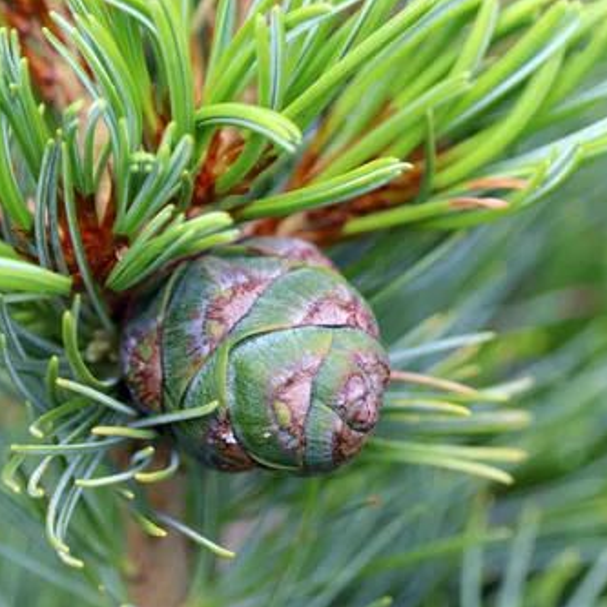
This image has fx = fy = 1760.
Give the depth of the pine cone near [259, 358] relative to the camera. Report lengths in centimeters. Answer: 26.2cm
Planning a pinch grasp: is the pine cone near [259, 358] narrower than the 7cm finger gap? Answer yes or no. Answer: Yes
